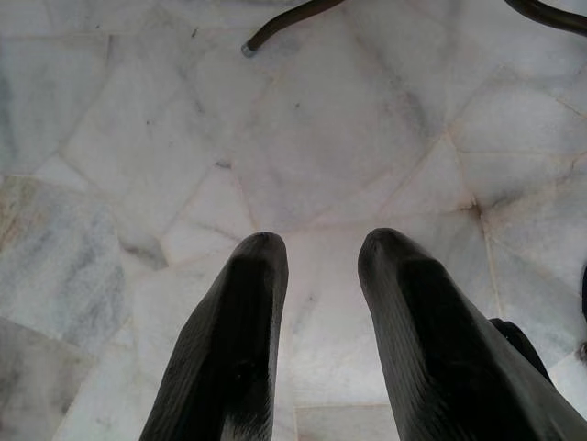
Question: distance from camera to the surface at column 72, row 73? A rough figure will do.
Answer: 834 mm

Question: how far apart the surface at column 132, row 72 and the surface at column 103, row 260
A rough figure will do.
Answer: 413 mm

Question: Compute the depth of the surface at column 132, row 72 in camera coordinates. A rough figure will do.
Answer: 809 mm

